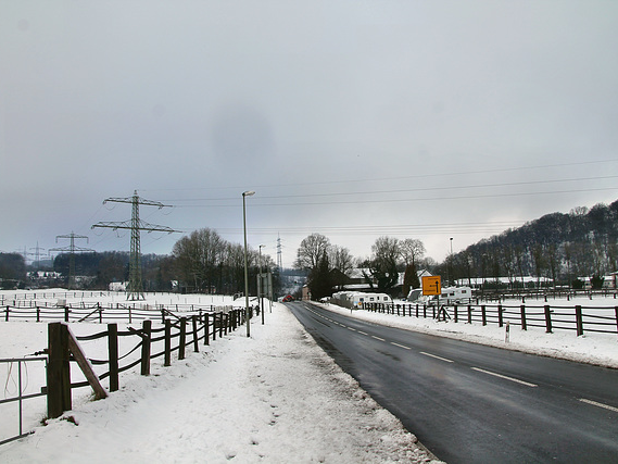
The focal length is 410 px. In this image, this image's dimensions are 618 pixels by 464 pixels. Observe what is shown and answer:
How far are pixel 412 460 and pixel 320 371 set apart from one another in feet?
23.4

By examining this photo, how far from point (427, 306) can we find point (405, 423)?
4537 cm

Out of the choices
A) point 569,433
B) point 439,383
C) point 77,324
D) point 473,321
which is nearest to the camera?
point 569,433

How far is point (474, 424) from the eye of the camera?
252 inches

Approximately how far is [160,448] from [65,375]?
174cm

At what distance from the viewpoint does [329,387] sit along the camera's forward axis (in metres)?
9.65

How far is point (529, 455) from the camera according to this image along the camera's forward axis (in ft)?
16.4

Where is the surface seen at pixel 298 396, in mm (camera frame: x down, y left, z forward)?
(3577, 227, 8868)

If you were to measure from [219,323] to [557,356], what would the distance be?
13723 millimetres

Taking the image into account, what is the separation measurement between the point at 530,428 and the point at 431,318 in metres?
27.9

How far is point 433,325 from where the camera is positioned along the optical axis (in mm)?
27837

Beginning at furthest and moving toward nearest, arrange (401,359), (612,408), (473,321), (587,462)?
(473,321), (401,359), (612,408), (587,462)

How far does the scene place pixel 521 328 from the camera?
1969cm

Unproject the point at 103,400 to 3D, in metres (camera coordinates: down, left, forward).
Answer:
(2.68, 3.25, 6.59)

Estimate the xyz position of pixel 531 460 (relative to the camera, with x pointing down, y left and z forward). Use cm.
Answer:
(279, -272, 487)

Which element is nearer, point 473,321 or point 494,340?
point 494,340

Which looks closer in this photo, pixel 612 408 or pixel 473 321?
pixel 612 408

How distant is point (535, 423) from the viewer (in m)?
6.28

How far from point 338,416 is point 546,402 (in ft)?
12.8

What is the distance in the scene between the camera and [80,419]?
5634 mm

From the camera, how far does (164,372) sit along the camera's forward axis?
970 cm

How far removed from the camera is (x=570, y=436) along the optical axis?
5.61 metres

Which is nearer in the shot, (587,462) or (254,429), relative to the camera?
(587,462)
